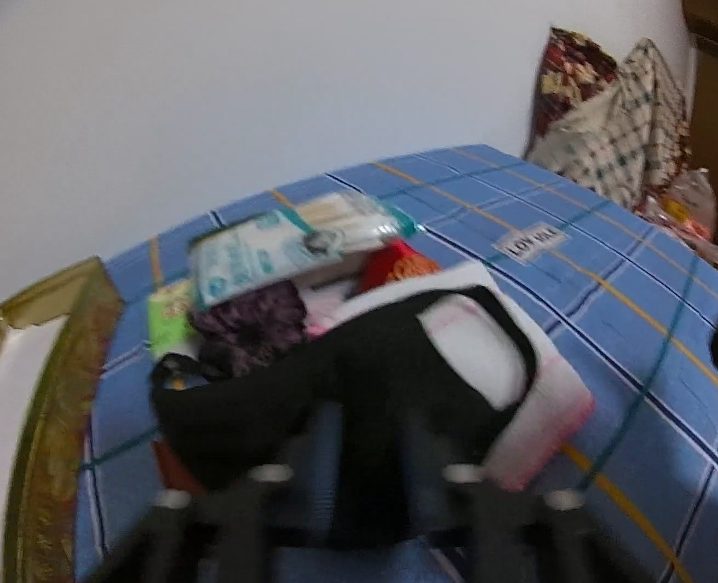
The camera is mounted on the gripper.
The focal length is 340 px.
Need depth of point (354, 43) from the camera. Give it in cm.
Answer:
35.7 cm
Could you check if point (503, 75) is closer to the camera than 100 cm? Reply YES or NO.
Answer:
YES
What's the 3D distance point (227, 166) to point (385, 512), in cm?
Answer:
38.7 cm
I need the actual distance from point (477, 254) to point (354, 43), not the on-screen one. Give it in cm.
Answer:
33.1 cm
